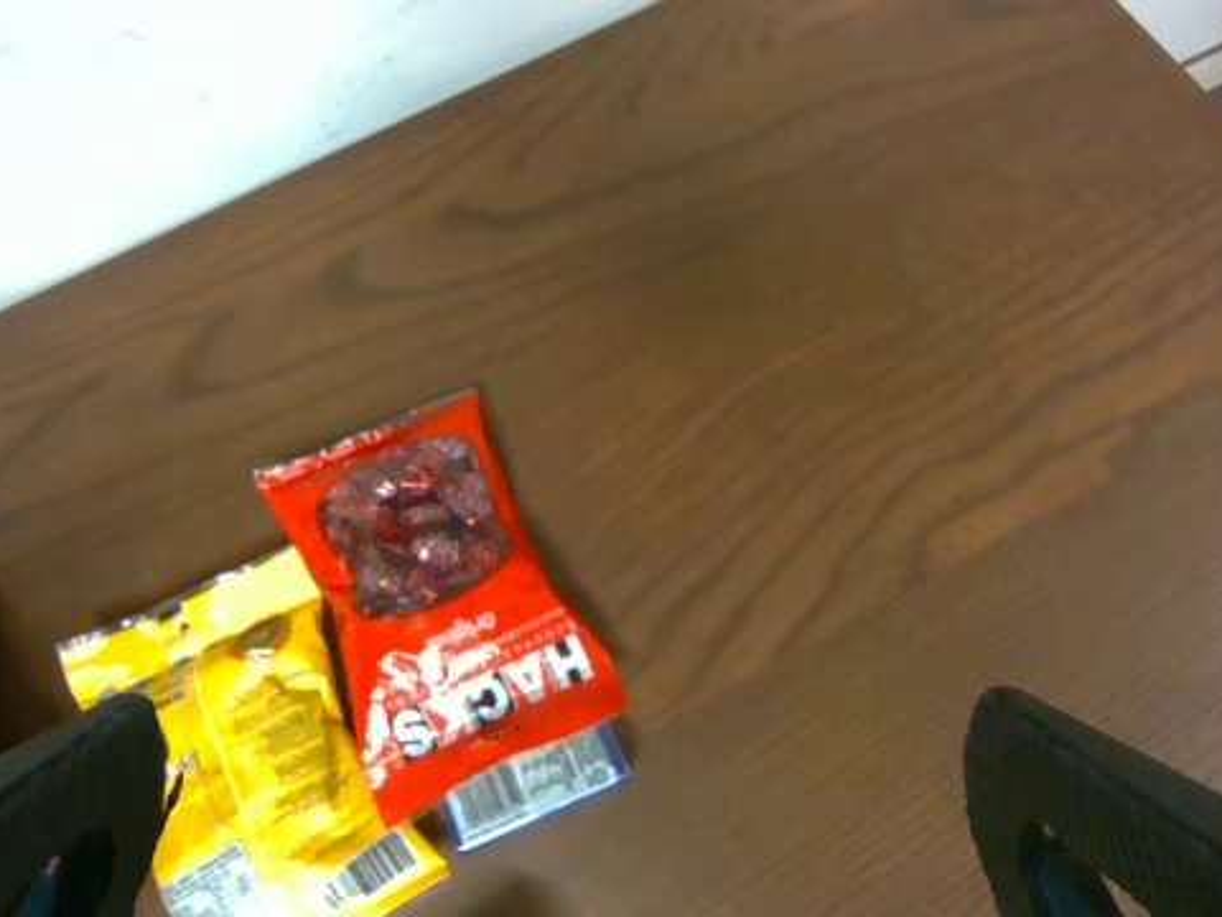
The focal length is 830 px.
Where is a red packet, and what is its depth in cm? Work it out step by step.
Location: (477, 666)
Edges: (376, 429), (505, 759)
Size in pixels = sqrt((505 - 376)**2 + (759 - 429)**2) = 354 px
Actual size ~ 16.0 cm
Distance = focal length * actual size / size in pixels = 830 * 16.0 / 354 = 37.5 cm
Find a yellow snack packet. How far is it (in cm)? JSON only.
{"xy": [281, 844], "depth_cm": 32.6}
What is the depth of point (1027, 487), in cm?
38.0
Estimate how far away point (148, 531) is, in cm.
40.5
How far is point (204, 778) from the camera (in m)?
0.34
